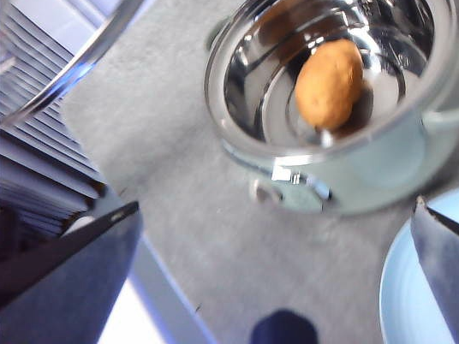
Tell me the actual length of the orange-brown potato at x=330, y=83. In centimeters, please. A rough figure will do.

Estimated 9 cm.

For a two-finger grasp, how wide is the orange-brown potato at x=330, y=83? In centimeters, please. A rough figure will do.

Probably around 6 cm.

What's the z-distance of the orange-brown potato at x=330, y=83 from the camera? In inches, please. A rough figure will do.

Roughly 14 in from the viewpoint.

